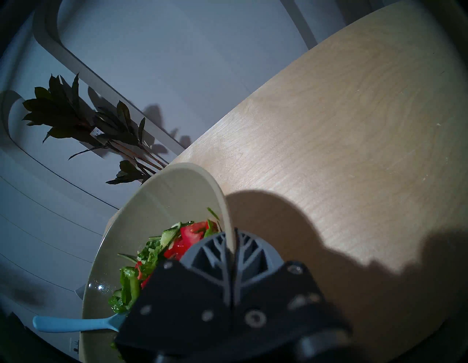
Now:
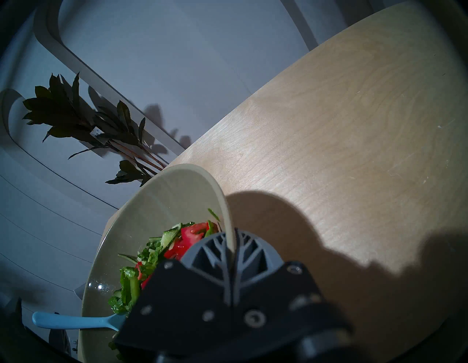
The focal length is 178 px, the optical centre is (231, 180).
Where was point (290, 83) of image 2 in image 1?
[289, 82]
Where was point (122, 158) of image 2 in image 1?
[122, 158]
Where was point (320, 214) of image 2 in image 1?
[320, 212]
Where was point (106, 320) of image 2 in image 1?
[107, 321]
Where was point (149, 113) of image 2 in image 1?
[148, 114]
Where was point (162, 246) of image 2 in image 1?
[162, 245]
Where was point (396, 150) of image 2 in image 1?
[395, 148]
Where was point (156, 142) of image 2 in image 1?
[156, 142]
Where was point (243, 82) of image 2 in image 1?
[242, 81]
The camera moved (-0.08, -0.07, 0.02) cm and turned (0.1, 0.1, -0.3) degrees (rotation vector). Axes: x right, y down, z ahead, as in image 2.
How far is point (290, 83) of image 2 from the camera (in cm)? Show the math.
In image 1: (289, 82)
Lens distortion: too large to triangulate
Estimated depth ~ 30.9 cm
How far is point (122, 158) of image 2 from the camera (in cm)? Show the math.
In image 1: (122, 158)
Lens distortion: too large to triangulate
Estimated depth ~ 147.3 cm
